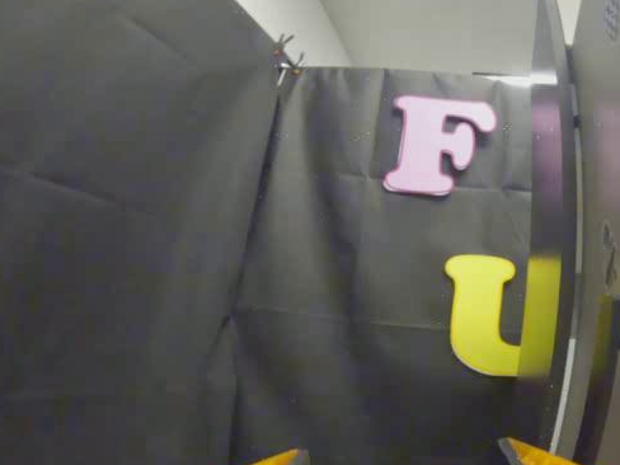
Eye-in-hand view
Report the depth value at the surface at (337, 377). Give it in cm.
The surface at (337, 377) sits about 100.8 centimetres away.
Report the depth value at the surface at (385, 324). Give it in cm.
The surface at (385, 324) sits about 102.1 centimetres away.
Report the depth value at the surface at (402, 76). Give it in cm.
The surface at (402, 76) sits about 125.9 centimetres away.
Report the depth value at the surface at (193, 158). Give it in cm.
The surface at (193, 158) sits about 100.4 centimetres away.
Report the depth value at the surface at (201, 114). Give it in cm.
The surface at (201, 114) sits about 102.2 centimetres away.
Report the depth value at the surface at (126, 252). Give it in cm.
The surface at (126, 252) sits about 79.8 centimetres away.
